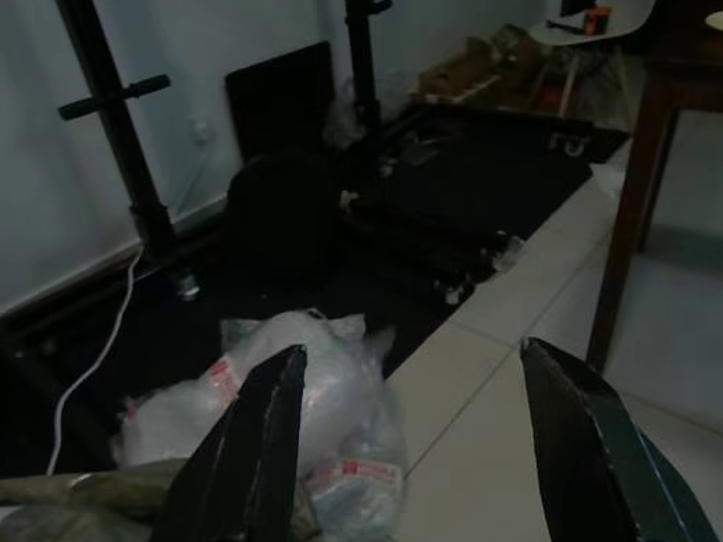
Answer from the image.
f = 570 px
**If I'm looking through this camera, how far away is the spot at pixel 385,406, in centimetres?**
roughly 119.4 cm

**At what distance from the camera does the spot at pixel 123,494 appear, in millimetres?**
roughly 613 mm

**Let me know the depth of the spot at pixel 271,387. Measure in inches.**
roughly 3.7 in

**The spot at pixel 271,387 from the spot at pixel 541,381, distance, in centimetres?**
roughly 4.8 cm

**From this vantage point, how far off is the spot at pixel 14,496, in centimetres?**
roughly 57.4 cm

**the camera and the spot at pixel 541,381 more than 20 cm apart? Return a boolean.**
false

